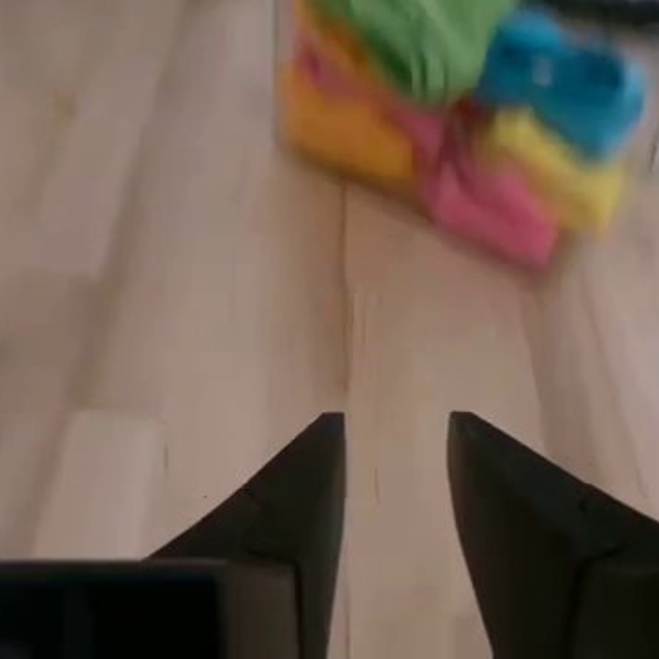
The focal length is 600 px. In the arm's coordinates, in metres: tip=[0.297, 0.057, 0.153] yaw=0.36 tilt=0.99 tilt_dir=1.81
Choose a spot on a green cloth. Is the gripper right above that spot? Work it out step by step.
Green cloth: pixel (423, 35)
Spot straight below the gripper: (294, 613)
Offset right in the image ≈ 0.042 m
Offset up in the image ≈ 0.273 m
Image right, in the arm's axes = (cos(yaw), sin(yaw)) = (cos(0.36), sin(0.36)) = (0.936, 0.352)
Image up, in the arm's axes = (-sin(yaw), cos(yaw)) = (-0.352, 0.936)
Move = offset right × image right + offset up × image up = 0.042 × (0.936, 0.352) + 0.273 × (-0.352, 0.936) = (-0.057, 0.270) m
New position = tip + move = (0.297, 0.057) + (-0.057, 0.270) = (0.240, 0.327) m
Distance to move = √((-0.057)² + 0.270²) = 0.276 m
Lined up (within 0.02 m)? 0.276 ≥ 0.02, so no
